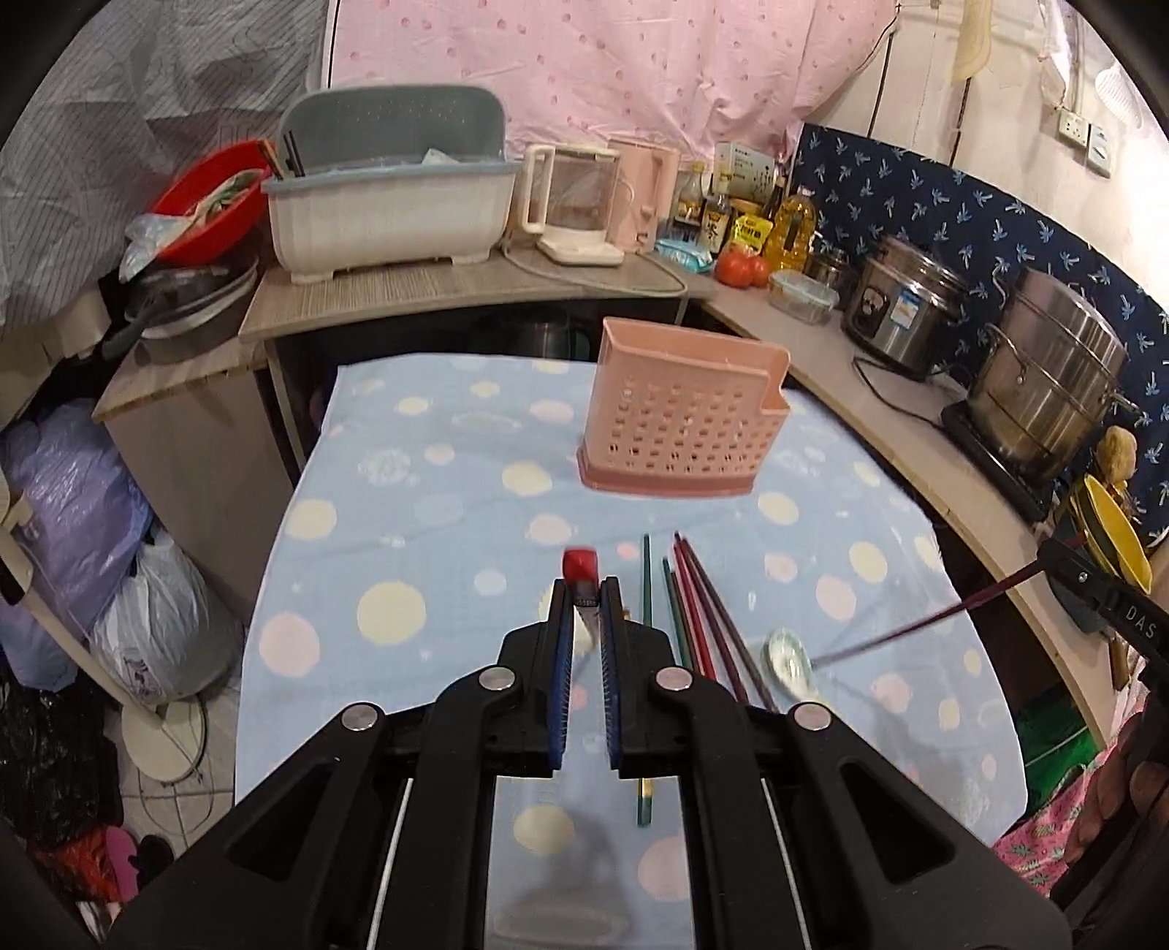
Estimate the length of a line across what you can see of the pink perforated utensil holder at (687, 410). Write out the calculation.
True size ≈ 15.9 cm
Edge pixels: (672, 496), (702, 331)
Size in pixels = √((702 − 672)² + (496 − 331)²) = 168 px
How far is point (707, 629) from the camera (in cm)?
32.8
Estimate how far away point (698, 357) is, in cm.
40.1
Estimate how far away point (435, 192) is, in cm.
53.7
